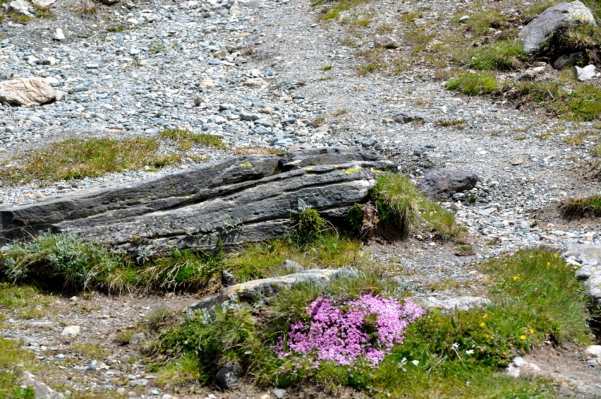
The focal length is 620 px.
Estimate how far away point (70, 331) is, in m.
8.766
